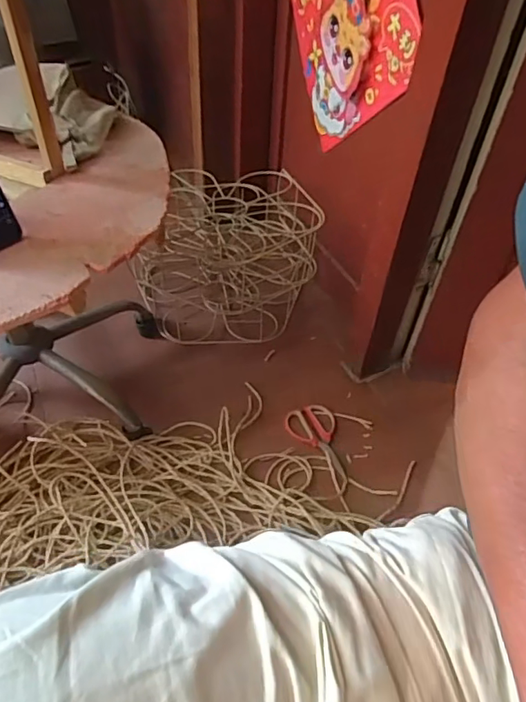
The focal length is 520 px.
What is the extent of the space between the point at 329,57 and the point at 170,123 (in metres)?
0.94

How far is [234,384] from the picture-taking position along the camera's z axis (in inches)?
39.83

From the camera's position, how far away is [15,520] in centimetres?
74.5

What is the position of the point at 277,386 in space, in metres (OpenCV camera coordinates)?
(0.026, 0.072, 1.005)

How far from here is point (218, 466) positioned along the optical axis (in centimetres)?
86.1

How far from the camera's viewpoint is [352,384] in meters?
1.02

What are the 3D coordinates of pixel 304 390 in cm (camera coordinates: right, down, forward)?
(7.9, 7.9, 100.1)

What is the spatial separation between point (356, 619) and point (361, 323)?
2.419 ft

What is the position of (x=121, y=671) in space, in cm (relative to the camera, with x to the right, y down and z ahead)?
(-6.2, 14.0, 21.0)

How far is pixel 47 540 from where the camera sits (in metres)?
0.72

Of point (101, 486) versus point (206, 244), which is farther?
point (206, 244)

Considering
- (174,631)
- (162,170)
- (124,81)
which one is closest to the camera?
(174,631)

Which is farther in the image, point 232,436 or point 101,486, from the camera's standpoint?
point 232,436

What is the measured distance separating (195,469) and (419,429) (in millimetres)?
413

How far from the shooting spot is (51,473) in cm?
78.4

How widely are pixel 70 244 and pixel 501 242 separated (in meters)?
0.64

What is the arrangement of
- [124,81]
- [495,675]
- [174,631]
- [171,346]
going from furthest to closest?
[124,81] > [171,346] > [495,675] > [174,631]

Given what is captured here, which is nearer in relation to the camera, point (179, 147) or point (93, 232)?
point (93, 232)

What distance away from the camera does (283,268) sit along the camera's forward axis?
1.13m

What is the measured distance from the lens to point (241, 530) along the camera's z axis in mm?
774

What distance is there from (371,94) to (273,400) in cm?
53.9

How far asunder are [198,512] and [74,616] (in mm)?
585

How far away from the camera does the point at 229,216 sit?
3.793ft
